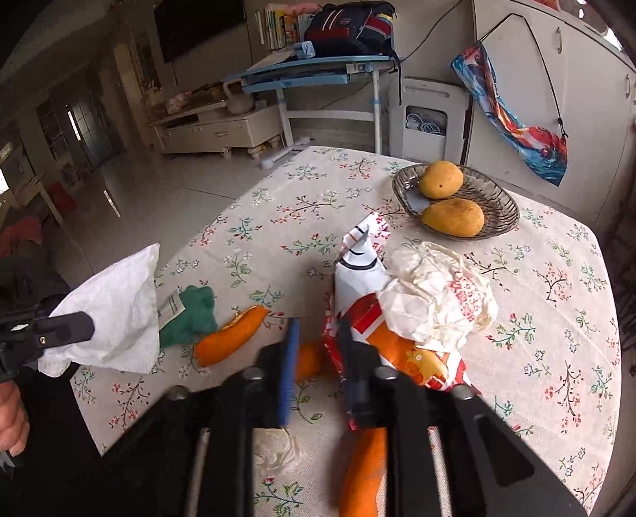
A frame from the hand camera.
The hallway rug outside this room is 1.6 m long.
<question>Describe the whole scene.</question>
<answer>A gripper reaches over a table with a floral cloth, where there are orange carrot-like items, a crumpled snack packet, crumpled white paper or plastic and a dish with two yellow fruits. Another gripper at the left holds a white sheet near a dark green item. Behind the table is a room with a tiled floor, a small desk with a bag on it, a low cabinet and pale cupboards.</answer>
<question>How far apart are the low cream drawer cabinet at (213, 131) and the blue-and-white metal desk at (319, 73) in real space, point to point in inches? Reply in plain English.</question>
<answer>Measured in 3D, the distance from the low cream drawer cabinet at (213, 131) to the blue-and-white metal desk at (319, 73) is 38.0 inches.</answer>
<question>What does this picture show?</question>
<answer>It shows a gripper's view of a cluttered dining-style table in a home, with food-like items and crumpled wrappers on it.</answer>
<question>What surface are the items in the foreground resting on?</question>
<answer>They are on a table covered with a pale cloth with a floral pattern.</answer>
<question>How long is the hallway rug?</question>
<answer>The hallway rug is 1.6 m long.</answer>
